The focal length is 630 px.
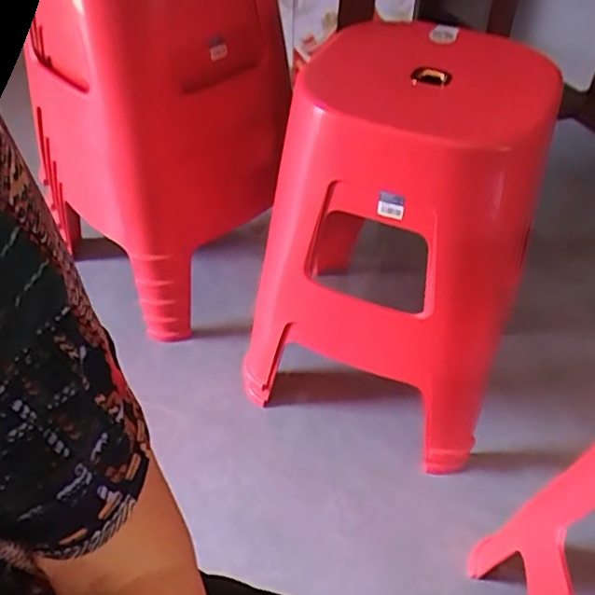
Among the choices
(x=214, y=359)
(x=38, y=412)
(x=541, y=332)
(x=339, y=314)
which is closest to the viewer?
(x=38, y=412)

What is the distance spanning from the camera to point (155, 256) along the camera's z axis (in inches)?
37.40

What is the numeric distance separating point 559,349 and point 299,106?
747 mm

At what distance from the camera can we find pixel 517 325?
117.4 centimetres

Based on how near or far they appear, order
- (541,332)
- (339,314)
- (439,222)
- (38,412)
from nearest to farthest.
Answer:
1. (38,412)
2. (439,222)
3. (339,314)
4. (541,332)

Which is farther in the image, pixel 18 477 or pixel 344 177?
pixel 344 177

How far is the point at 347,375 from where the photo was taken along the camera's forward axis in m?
1.017

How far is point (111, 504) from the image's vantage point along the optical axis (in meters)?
0.268

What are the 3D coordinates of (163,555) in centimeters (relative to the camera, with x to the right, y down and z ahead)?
(-6.1, 11.8, 28.8)

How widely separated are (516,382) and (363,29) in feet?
2.120

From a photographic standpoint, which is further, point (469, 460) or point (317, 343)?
point (469, 460)

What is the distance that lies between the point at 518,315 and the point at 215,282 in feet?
1.861

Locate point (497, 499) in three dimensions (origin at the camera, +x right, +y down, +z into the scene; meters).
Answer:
(0.288, 0.291, 0.907)

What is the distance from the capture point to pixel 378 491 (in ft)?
3.002

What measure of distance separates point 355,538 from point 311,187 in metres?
0.492

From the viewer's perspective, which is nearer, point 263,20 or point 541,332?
point 263,20

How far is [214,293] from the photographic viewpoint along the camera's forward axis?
3.839ft

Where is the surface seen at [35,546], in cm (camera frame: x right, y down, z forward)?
(-11.0, 10.5, 26.5)

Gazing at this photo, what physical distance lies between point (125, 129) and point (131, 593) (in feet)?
2.288

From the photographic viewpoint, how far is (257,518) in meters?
0.872

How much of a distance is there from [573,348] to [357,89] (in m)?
0.662

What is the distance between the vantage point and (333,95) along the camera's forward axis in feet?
3.045

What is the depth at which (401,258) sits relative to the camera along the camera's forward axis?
1156mm
